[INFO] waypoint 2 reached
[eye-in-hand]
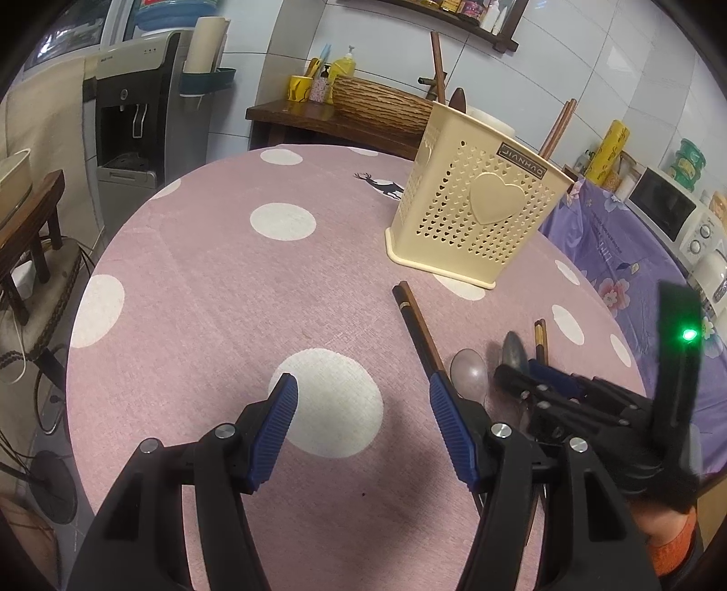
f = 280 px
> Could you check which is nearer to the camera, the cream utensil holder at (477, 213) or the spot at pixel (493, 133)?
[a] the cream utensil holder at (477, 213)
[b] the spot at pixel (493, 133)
[b]
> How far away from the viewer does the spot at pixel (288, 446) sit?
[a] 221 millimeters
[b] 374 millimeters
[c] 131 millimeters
[c]
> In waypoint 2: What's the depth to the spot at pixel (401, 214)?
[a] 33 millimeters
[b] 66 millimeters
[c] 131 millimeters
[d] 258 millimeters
[d]
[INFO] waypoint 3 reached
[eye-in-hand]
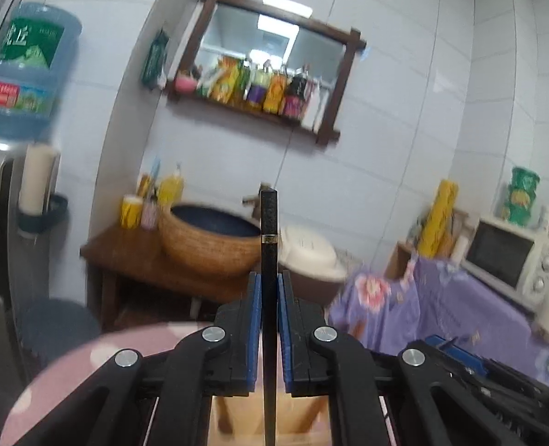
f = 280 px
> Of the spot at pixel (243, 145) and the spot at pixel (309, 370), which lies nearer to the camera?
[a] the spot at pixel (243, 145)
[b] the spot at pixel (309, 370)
[b]
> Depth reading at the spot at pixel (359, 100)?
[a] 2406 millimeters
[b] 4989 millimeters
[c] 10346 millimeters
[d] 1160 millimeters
[d]
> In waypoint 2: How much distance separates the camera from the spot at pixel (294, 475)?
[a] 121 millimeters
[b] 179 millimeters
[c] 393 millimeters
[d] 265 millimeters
[a]
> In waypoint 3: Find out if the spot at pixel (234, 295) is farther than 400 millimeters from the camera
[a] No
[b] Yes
[b]
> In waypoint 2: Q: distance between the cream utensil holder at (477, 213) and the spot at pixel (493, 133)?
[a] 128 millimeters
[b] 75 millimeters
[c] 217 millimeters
[b]
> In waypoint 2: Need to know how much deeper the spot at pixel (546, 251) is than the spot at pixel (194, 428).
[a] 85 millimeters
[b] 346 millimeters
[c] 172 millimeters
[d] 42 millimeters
[b]
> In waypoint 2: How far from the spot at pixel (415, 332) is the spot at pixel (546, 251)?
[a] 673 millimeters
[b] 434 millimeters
[b]
